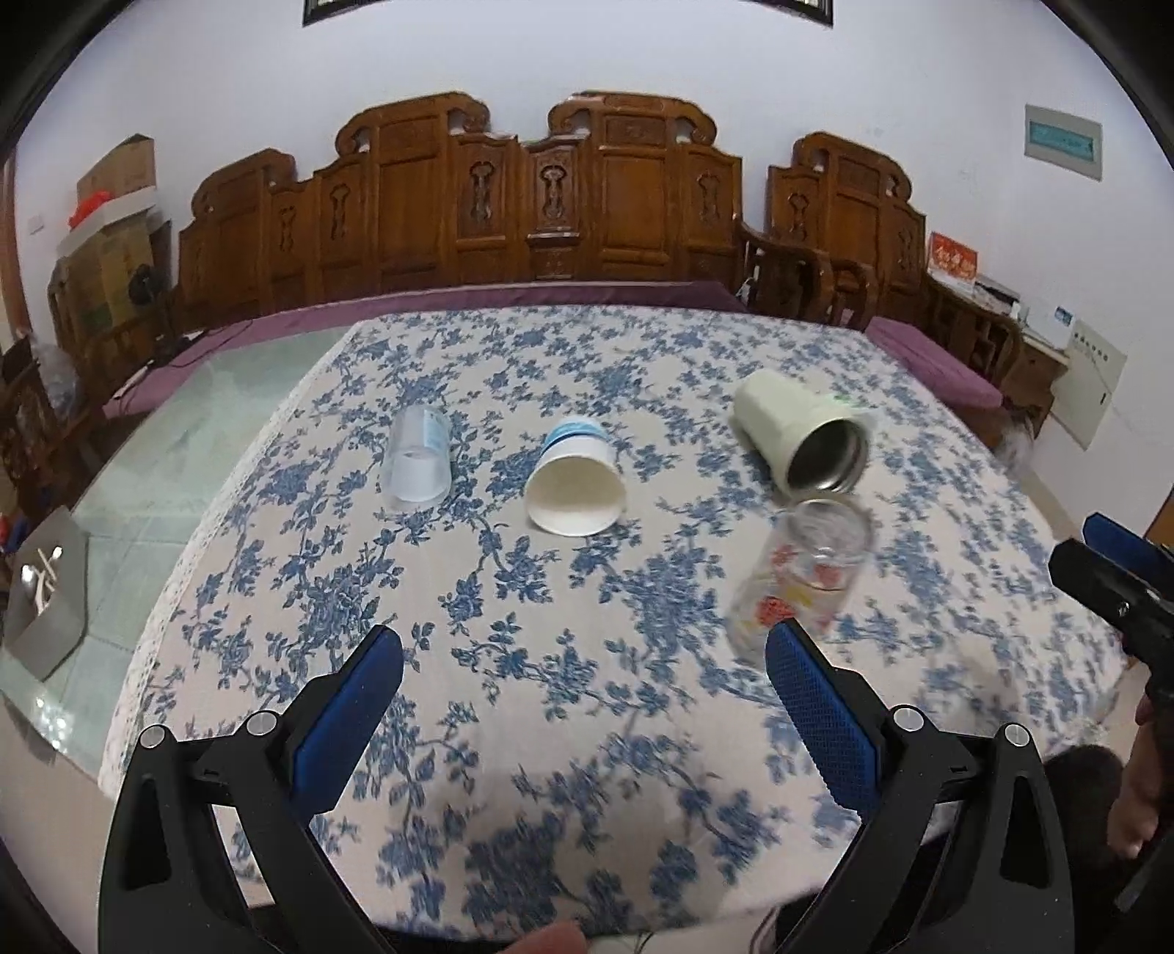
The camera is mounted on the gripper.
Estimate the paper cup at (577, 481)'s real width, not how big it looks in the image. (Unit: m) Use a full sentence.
To grasp the paper cup at (577, 481), the gripper must open about 0.068m.
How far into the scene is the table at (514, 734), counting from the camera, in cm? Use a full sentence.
The distance between the lens and the table at (514, 734) is 22.1cm.
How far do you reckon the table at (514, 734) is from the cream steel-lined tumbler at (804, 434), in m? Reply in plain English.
Straight-line distance, the table at (514, 734) to the cream steel-lined tumbler at (804, 434): 0.289m.
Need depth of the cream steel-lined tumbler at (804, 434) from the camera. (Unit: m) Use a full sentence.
The cream steel-lined tumbler at (804, 434) is at a depth of 0.315m.
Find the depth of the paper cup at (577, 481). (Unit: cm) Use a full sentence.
In this image, the depth of the paper cup at (577, 481) is roughly 31.4cm.
